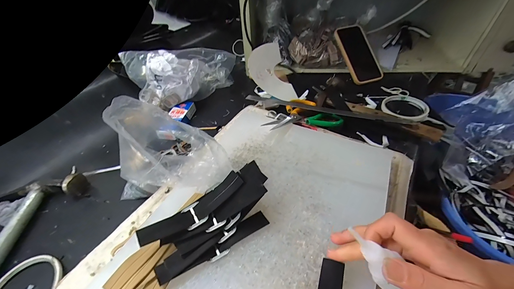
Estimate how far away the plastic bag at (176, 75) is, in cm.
51.0
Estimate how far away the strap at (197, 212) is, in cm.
25.5
